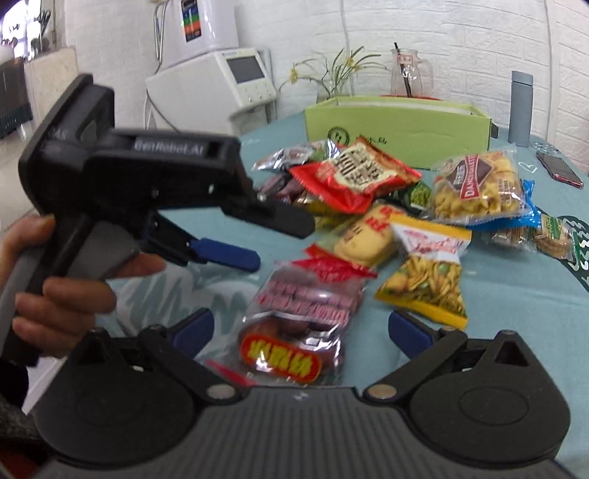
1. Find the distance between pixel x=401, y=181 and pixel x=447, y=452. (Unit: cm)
24.8 centimetres
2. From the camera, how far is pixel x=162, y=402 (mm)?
47 millimetres
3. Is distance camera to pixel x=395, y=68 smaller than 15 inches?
no
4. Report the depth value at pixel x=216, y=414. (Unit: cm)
4.6 centimetres
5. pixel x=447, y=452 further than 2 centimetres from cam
yes
